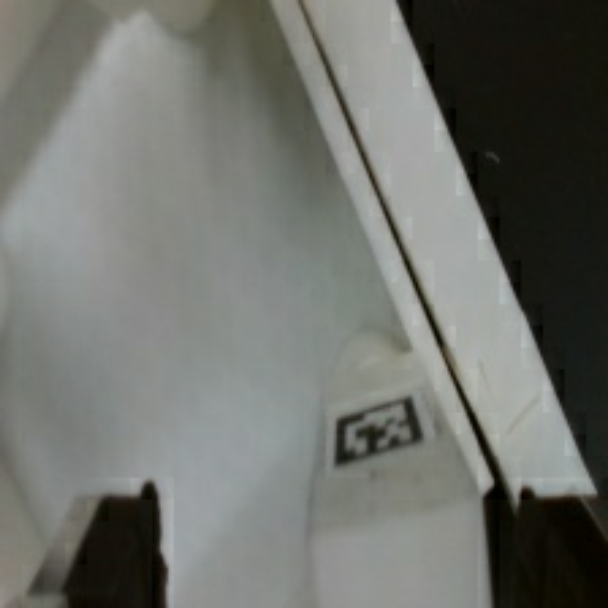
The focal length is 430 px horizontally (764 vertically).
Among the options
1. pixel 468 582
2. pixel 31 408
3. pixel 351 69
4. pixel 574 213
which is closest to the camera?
pixel 468 582

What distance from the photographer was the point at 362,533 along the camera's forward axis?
0.248ft

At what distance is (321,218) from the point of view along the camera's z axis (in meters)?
0.156

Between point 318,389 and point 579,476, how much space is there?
8.5cm

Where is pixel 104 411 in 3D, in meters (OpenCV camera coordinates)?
(-0.081, 0.025, 0.172)

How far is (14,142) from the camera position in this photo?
16.4cm

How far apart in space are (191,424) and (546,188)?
139 mm

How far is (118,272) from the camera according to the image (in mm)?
165

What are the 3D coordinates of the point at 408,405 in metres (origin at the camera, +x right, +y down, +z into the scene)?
(0.026, 0.016, 0.111)

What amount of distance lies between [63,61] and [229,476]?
0.107 meters

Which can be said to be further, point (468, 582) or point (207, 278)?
point (207, 278)

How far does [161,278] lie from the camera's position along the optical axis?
164 mm

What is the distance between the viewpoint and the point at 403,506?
0.253 ft

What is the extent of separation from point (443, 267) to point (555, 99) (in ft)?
0.185

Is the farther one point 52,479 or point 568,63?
point 52,479

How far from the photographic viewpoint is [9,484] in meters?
0.178

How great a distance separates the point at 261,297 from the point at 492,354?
80 mm

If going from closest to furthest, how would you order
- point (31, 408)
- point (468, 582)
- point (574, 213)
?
point (468, 582) → point (574, 213) → point (31, 408)

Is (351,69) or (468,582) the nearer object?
(468,582)

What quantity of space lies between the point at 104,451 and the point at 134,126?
0.244 feet

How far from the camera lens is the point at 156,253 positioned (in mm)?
163

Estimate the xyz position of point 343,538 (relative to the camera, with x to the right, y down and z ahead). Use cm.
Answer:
(0.6, 2.4, 7.6)

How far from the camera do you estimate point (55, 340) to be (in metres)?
0.171
